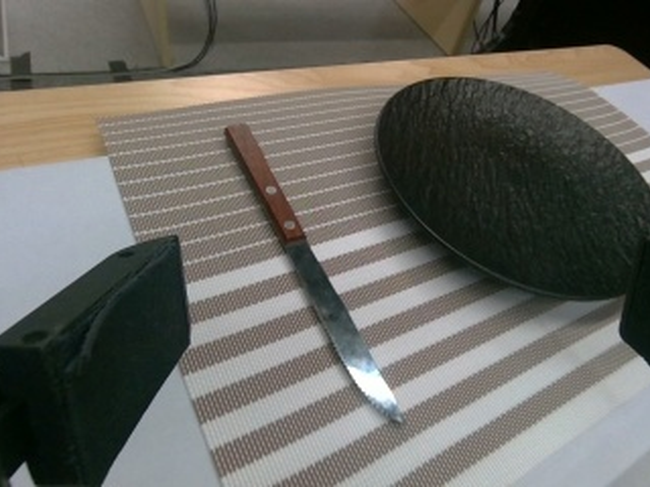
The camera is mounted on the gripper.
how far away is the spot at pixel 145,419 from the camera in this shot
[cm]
Depth: 18 cm.
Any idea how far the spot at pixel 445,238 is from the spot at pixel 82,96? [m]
Close to 0.27 m.
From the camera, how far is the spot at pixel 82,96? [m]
Roughly 0.32 m.
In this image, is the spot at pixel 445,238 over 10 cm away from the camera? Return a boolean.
True
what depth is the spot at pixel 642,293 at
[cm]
It's about 8 cm away.
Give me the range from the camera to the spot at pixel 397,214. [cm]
28 cm or so.
